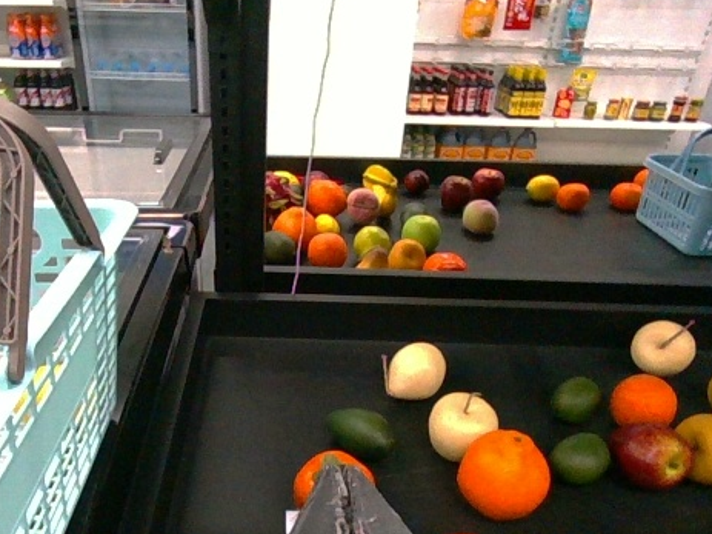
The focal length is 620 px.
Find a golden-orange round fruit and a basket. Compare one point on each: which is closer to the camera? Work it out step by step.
Golden-orange round fruit: pixel (503, 471), depth ≈ 65.1 cm
Basket: pixel (708, 203), depth ≈ 129.5 cm
Depths: 65.1 < 129.5
Answer: golden-orange round fruit
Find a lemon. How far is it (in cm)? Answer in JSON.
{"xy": [545, 186], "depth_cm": 163.6}
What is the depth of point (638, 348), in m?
0.938
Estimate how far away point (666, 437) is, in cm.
71.4
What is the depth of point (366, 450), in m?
0.744
